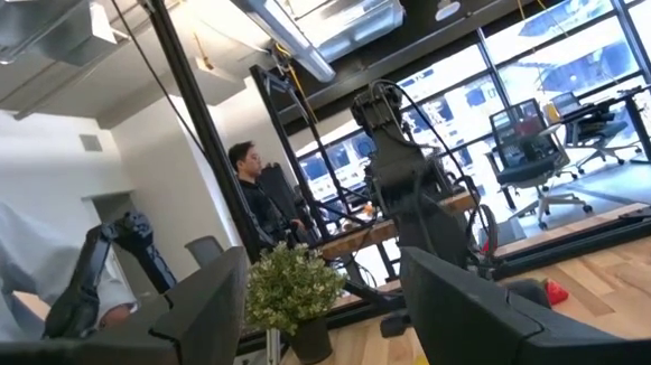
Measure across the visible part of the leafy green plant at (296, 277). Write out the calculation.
Actual size ≈ 15.9 cm
Edges: (285, 332), (303, 245)
Size in pixels = √((303 - 285)² + (332 - 245)²) = 89 px
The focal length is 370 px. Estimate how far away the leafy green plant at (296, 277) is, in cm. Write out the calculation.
Distance = focal length × actual size / size in pixels = 370 × 15.9 / 89 = 66.1 cm
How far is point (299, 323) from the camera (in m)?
0.637
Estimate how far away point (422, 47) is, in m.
4.184
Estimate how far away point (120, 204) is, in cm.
415.0
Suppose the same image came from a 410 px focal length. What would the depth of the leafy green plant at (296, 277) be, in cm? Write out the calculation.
Distance = focal length × actual size / size in pixels = 410 × 15.9 / 89 = 73.2 cm
